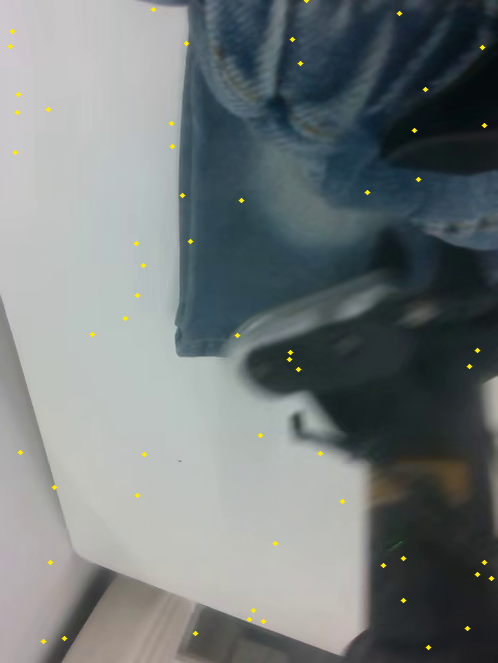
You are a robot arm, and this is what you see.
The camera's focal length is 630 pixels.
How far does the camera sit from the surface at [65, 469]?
78.8 centimetres
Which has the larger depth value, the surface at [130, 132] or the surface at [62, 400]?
the surface at [62, 400]
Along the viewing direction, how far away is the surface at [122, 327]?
55.7 centimetres
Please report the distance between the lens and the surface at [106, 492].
79.6 centimetres
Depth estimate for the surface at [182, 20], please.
35.5 centimetres
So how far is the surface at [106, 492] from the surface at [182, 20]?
59.6 centimetres
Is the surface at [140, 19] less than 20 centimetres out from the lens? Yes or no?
no
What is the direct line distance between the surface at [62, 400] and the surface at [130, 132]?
35.3 centimetres
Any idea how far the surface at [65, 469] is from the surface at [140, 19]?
57.4 centimetres
